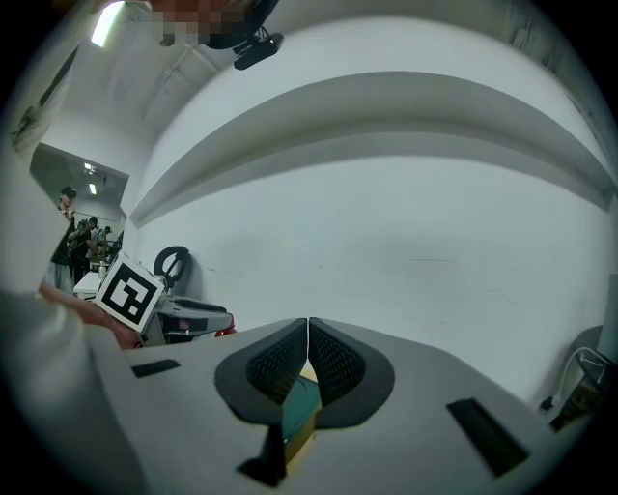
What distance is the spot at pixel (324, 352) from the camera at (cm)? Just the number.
8.3
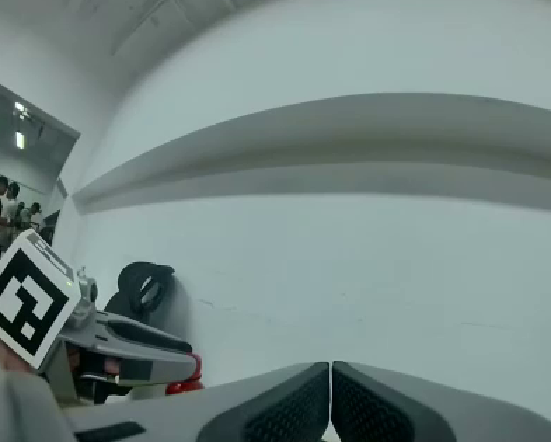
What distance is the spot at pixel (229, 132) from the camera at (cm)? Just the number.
65.8
